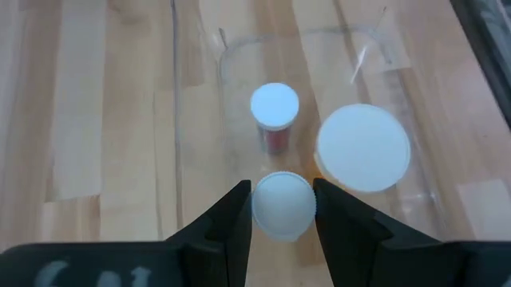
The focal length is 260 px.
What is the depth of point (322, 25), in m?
0.227
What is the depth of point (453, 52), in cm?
21.2
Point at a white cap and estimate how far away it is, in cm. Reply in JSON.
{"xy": [283, 205], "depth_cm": 9.5}
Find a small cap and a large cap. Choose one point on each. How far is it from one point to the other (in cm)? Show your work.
Small cap: pixel (275, 105), depth ~ 13.7 cm
Large cap: pixel (363, 147), depth ~ 12.0 cm
Difference across the image ~ 4.6 cm
Depth difference = 13.7 - 12.0 = 1.7 cm
Total distance = sqrt(difference across the image**2 + depth difference**2) = sqrt(4.6**2 + 1.7**2) = 4.9 cm
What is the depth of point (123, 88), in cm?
22.0
